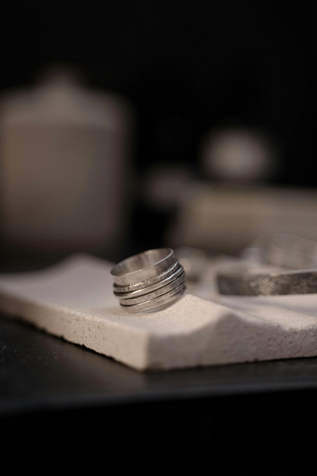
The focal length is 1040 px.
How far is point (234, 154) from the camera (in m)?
1.44
